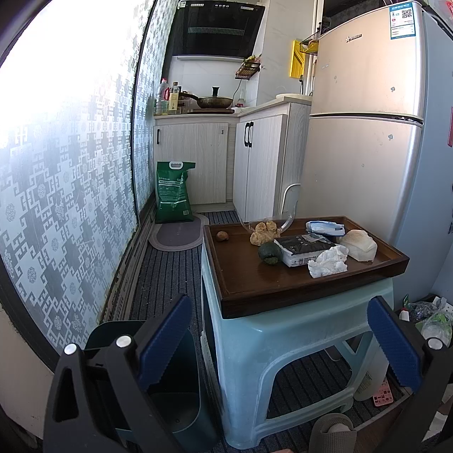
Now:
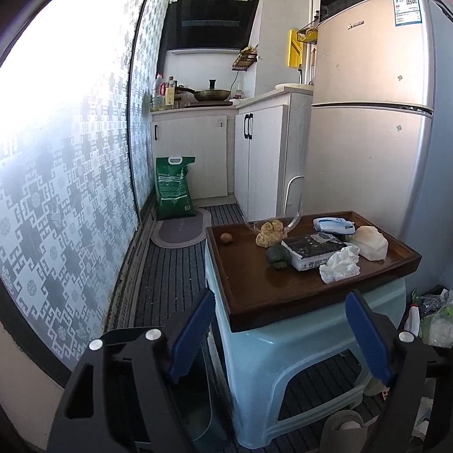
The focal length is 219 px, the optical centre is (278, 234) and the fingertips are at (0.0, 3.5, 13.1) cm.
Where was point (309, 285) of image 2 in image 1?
[298, 280]
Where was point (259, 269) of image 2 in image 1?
[251, 264]
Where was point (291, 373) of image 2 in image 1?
[279, 364]
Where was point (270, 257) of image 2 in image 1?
[262, 252]
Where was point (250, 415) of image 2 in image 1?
[238, 411]
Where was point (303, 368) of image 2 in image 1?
[290, 360]
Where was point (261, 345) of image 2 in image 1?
[250, 333]
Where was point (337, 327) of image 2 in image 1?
[323, 321]
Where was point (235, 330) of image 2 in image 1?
[226, 317]
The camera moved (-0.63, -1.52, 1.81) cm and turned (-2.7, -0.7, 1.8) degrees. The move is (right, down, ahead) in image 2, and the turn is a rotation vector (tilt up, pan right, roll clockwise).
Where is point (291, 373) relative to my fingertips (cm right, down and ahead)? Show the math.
Match in image 1: (279, 364)
Lens distortion: too large to triangulate
Estimated depth ≈ 20.8 cm
Right of the camera ≈ 1.4 cm
Down from the camera ≈ 15.5 cm
From the fingertips = (right, down, depth) - fingertips = (1.4, 15.5, 20.8) - (0.0, 3.5, 13.1) = (1.4, 12.0, 7.7) cm
Would the fingertips close on that exact spot? no
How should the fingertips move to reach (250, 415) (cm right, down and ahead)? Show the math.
Match in image 1: (238, 411)
Lens distortion: too large to triangulate
Estimated depth ≈ 24.0 cm
Right of the camera ≈ -4.3 cm
Down from the camera ≈ 27.2 cm
From the fingertips = (right, down, depth) - fingertips = (-4.3, 27.2, 24.0) - (0.0, 3.5, 13.1) = (-4.3, 23.7, 10.9) cm
Would the fingertips close on that exact spot? no
